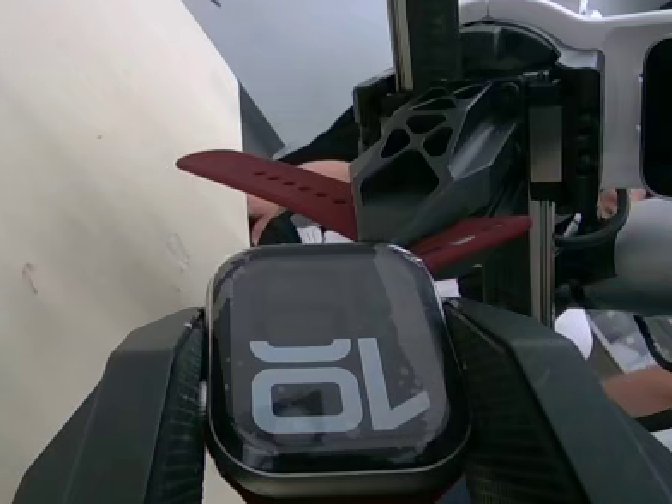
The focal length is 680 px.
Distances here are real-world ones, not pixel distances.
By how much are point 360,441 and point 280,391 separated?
0.012m

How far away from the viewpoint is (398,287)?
3.98 inches

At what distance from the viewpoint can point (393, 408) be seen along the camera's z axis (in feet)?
0.277

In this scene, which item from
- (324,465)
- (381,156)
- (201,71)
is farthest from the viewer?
(201,71)

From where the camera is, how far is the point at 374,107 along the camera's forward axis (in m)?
0.189

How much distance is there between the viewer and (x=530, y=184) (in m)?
0.174

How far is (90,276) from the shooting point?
0.685 ft

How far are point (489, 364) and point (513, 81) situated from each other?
9.7 centimetres

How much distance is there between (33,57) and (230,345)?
0.210 m

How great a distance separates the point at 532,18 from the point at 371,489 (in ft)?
0.466

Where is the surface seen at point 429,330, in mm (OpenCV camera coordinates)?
(13, 11, 95)

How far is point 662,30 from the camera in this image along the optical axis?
0.161m

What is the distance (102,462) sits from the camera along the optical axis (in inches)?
2.44

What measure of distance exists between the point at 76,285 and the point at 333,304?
0.425 ft

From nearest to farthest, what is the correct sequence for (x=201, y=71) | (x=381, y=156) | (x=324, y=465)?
1. (x=324, y=465)
2. (x=381, y=156)
3. (x=201, y=71)

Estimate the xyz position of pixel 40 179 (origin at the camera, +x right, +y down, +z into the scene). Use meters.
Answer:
(-0.096, -0.024, 0.212)

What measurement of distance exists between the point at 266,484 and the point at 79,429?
2.4 centimetres

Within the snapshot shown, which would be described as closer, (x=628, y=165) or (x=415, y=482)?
(x=415, y=482)

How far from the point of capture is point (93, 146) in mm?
259

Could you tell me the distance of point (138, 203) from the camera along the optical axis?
268 mm

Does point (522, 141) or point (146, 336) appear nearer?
point (146, 336)

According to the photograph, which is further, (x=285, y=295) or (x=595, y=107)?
(x=595, y=107)

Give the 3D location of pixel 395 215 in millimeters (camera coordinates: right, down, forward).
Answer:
(10, -7, 123)
